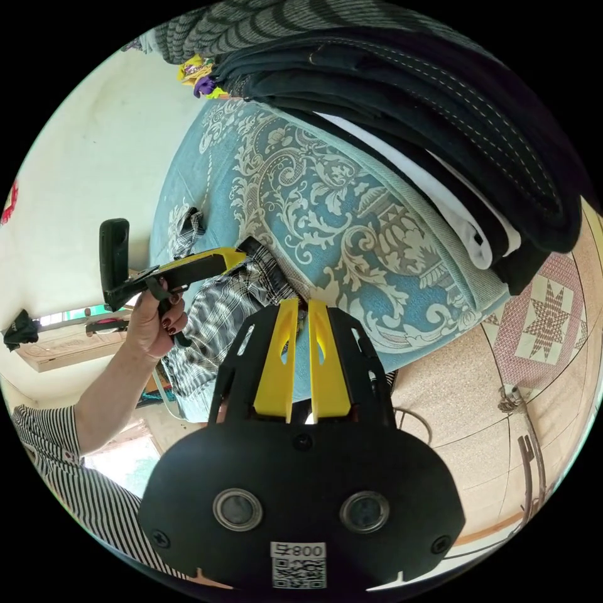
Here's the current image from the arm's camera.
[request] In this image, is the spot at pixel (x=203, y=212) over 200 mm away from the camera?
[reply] yes
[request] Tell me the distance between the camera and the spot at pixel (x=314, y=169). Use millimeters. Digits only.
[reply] 172
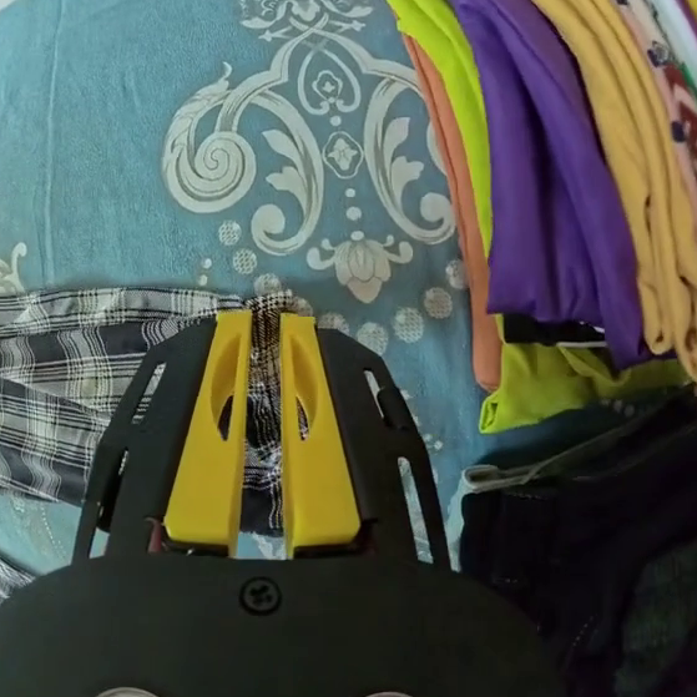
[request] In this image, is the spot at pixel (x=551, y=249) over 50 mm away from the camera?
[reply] yes
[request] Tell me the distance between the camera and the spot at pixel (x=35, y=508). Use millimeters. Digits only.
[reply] 206
